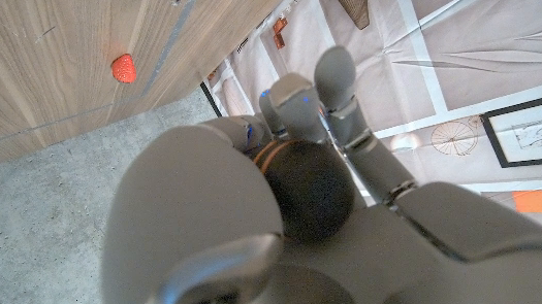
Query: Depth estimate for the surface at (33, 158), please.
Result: 682 millimetres
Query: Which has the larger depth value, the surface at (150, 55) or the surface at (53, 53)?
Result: the surface at (150, 55)
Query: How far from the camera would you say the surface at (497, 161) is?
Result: 407 millimetres
